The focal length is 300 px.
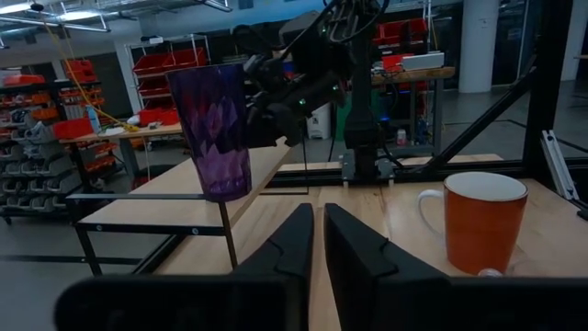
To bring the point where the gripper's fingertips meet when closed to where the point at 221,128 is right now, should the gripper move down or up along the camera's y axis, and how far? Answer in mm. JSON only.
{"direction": "up", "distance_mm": 60}

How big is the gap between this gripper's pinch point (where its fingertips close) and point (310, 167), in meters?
0.741

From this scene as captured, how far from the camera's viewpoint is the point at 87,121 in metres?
2.724

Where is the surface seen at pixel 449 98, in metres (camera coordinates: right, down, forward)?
(2.442, -1.108, 4.707)

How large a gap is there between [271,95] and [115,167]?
379.0 centimetres

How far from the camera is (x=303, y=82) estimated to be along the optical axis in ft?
1.428

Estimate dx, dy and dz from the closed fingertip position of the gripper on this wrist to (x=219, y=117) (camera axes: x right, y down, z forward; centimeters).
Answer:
(-8.7, -7.0, 18.6)

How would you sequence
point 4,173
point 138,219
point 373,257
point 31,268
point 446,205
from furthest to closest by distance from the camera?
point 4,173 → point 31,268 → point 446,205 → point 138,219 → point 373,257

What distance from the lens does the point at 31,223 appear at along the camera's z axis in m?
2.922

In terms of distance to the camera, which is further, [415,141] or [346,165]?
[415,141]

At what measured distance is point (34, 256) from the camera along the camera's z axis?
2311mm

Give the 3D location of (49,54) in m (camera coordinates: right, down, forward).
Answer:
(-3.489, -1.605, 4.154)

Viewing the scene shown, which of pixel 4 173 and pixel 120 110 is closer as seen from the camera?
pixel 4 173

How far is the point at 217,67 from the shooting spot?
28.4 centimetres

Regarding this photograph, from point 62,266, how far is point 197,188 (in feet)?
7.974

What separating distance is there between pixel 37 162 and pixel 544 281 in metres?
3.646

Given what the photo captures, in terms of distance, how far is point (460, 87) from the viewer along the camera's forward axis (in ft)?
14.805

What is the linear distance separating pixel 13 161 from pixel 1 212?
24.44 inches

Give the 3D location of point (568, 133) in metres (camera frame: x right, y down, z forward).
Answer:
(2.966, -0.379, 3.210)

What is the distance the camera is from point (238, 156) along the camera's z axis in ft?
1.073

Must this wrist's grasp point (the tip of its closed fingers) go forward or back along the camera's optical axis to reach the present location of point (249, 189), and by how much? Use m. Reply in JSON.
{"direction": "forward", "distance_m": 0.255}

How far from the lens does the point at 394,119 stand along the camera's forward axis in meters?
3.349

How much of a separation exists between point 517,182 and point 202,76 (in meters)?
0.408

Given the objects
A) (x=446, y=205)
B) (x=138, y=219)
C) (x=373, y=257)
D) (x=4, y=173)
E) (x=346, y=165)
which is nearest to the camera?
(x=373, y=257)

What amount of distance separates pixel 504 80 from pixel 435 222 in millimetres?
5047

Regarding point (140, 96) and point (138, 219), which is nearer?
point (138, 219)

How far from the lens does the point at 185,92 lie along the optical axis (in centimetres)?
27.7
